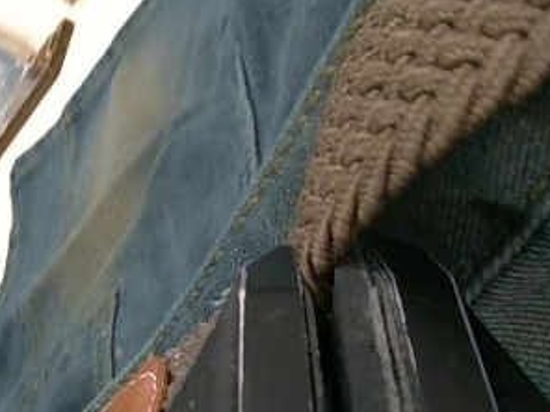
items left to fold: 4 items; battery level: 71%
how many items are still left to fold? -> 4 items
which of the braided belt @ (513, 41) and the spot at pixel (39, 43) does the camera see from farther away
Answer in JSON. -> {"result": "spot at pixel (39, 43)"}
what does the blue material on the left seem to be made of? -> denim
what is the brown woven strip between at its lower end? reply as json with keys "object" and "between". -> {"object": "brown woven strip", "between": "black gripper jaws"}
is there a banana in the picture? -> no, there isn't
